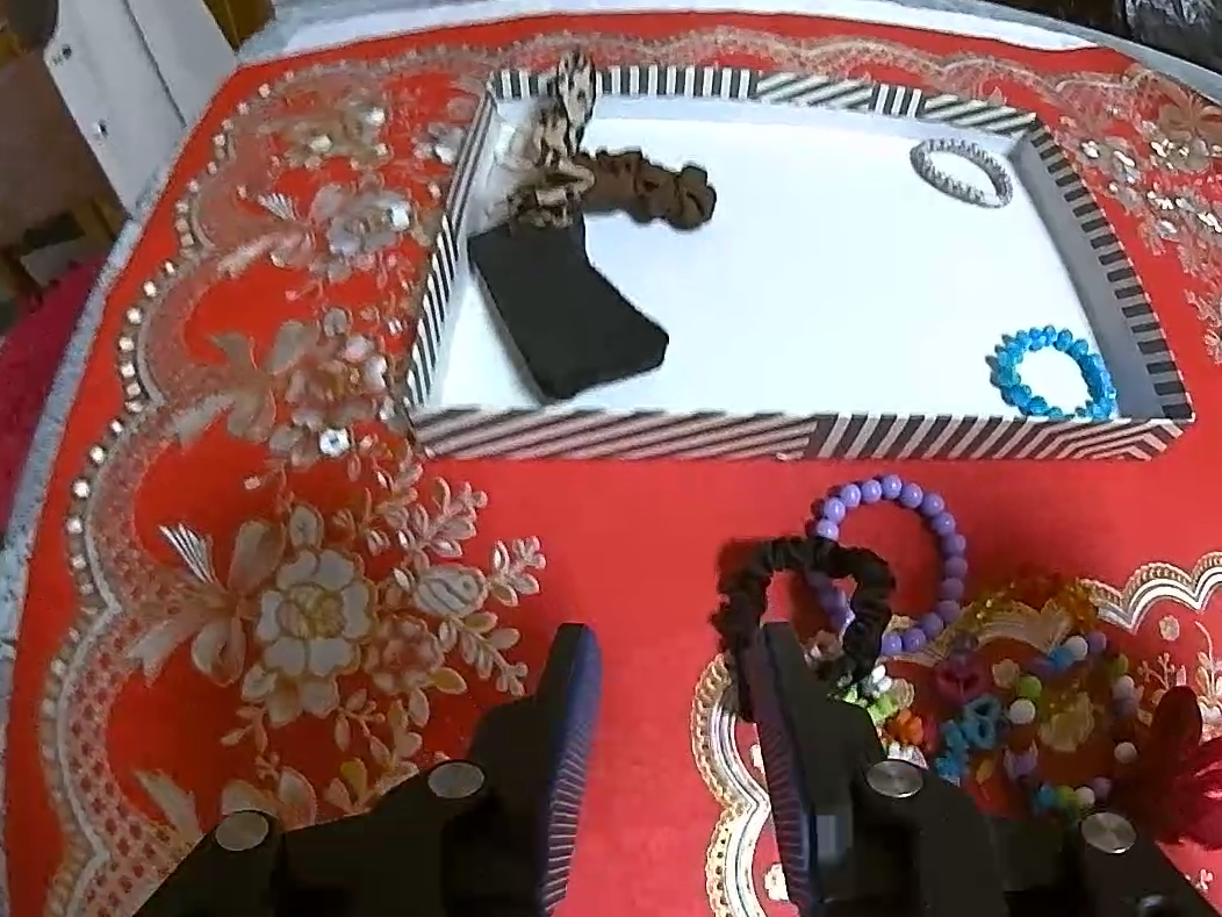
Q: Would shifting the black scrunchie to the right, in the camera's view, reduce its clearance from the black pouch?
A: no
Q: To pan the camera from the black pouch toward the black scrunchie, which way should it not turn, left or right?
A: left
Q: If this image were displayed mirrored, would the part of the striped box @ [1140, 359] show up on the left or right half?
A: left
